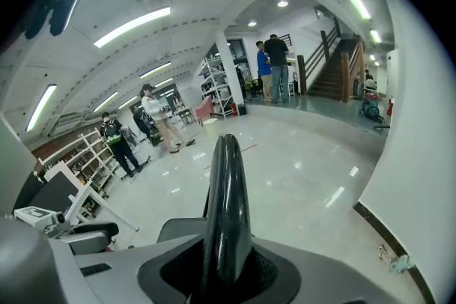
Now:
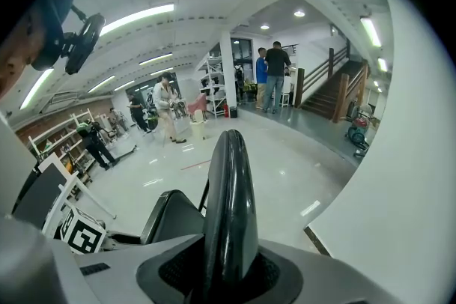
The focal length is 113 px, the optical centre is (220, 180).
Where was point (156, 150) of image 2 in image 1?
[170, 158]
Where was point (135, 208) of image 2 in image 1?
[159, 216]
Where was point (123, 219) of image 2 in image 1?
[145, 230]
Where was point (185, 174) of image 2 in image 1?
[209, 173]
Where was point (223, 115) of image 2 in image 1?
[232, 114]
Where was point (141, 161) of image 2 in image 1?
[157, 169]
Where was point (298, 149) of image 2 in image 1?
[319, 132]
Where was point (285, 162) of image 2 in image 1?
[312, 146]
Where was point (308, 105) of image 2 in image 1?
[314, 90]
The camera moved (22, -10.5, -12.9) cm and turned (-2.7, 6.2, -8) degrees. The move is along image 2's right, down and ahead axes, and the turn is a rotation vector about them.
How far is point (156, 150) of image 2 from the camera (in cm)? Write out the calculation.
In image 1: (170, 158)
Lens distortion: too large to triangulate
Depth ≈ 239.3 cm
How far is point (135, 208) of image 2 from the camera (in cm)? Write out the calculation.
In image 1: (159, 216)
Lens distortion: too large to triangulate
Depth ≈ 125.5 cm
